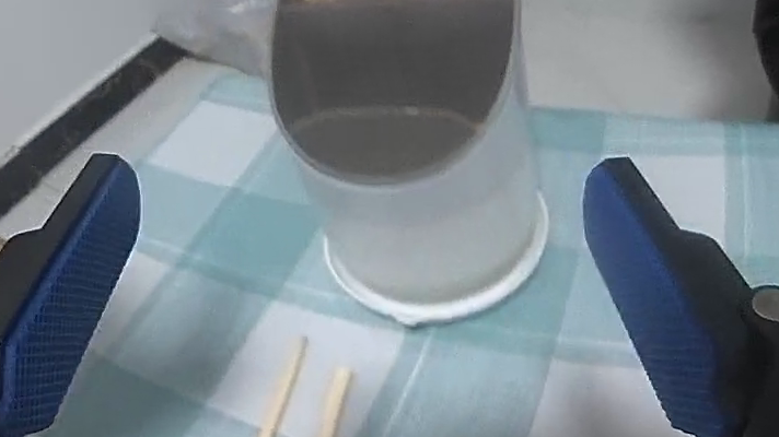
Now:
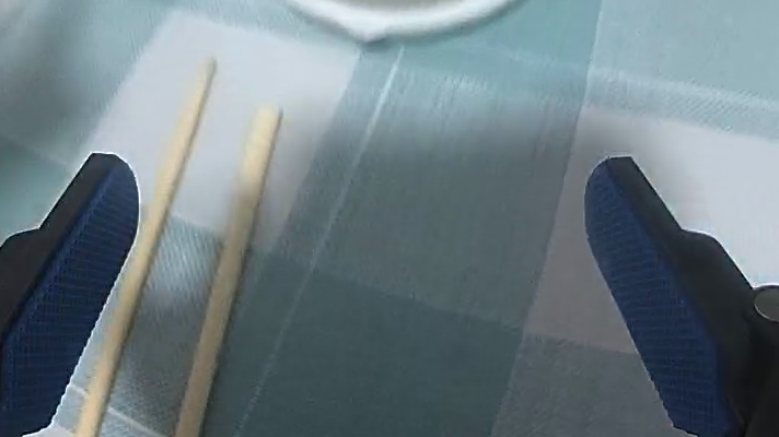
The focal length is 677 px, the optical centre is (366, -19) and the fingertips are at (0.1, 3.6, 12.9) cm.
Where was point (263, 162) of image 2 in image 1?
[340, 401]
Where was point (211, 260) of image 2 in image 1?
out of view
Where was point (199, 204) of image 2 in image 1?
[297, 426]
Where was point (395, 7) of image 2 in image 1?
[429, 303]
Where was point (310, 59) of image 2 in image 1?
[371, 337]
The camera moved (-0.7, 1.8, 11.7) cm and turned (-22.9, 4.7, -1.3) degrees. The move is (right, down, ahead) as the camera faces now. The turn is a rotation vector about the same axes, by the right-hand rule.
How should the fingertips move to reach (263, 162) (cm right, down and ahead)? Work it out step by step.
Same point in image 1: (340, 401)
Lens distortion: too large to triangulate
Depth by eye ≈ 19.3 cm
Right of the camera ≈ -3.0 cm
Down from the camera ≈ 5.3 cm
From the fingertips = (right, down, depth) - fingertips = (-3.0, 5.3, 19.3) - (0.1, 3.6, 12.9) = (-3.1, 1.7, 6.4) cm
Between the fingers? no
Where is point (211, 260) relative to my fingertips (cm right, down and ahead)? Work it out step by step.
Same point in image 1: out of view, so can't triangulate
Depth by eye ≈ 17.4 cm
Right of the camera ≈ -4.3 cm
Down from the camera ≈ 7.8 cm
From the fingertips = (right, down, depth) - fingertips = (-4.3, 7.8, 17.4) - (0.1, 3.6, 12.9) = (-4.4, 4.2, 4.5) cm
Between the fingers? no
